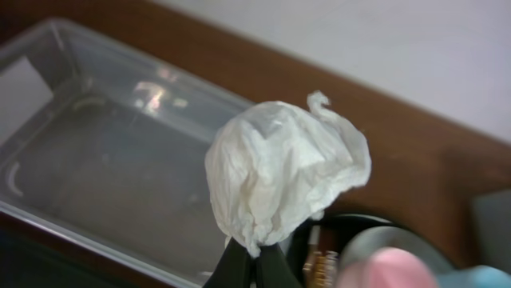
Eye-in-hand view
- How far from the tips of my gripper is the pink cup in inches? Number only.
= 9.3
